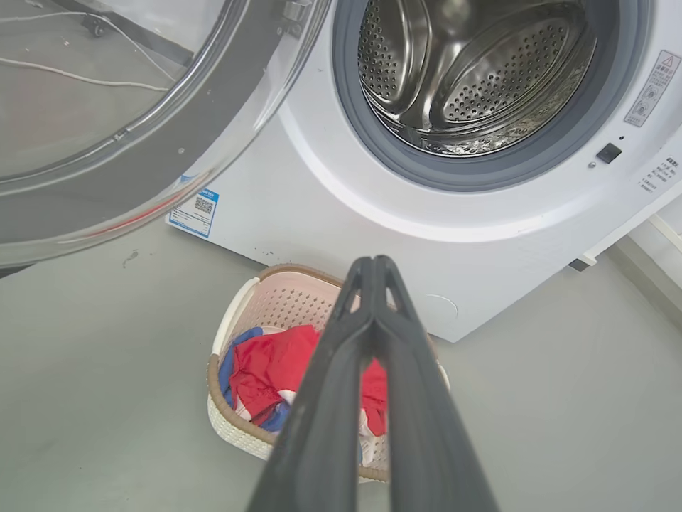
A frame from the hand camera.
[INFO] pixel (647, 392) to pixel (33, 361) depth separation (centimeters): 48.8
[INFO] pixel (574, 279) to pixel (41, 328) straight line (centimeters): 145.3
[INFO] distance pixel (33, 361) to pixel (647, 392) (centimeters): 143.9
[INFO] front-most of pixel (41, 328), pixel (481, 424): pixel (41, 328)
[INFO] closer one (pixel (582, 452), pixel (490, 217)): pixel (490, 217)
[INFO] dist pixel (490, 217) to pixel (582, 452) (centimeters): 62.8
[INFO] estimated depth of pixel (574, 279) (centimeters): 120.7
